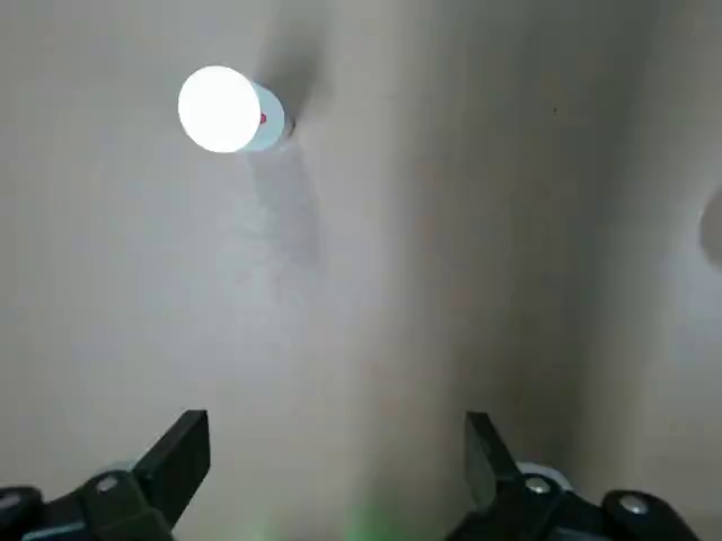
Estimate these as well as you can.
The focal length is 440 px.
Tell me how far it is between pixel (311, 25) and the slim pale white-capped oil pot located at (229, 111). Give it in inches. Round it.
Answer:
Looks like 8 inches.
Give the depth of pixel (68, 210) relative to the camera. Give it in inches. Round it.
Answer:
Estimated at 20 inches.
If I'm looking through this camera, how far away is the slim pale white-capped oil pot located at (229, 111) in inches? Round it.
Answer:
Somewhere near 12 inches.
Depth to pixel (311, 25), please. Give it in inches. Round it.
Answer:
18 inches or so.
